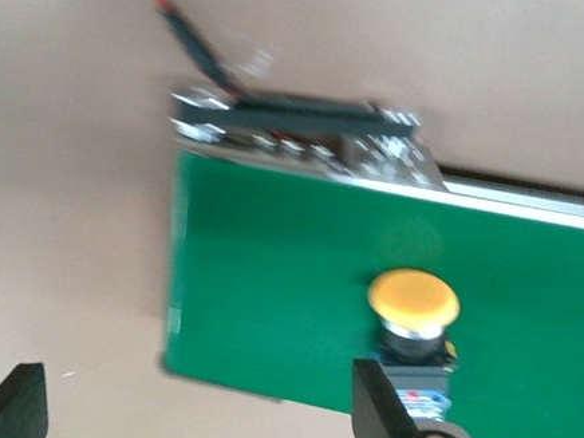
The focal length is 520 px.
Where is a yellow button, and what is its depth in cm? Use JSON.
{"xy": [407, 296], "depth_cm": 25.7}
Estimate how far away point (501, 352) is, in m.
0.272
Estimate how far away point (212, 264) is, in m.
0.286
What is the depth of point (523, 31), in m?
0.273
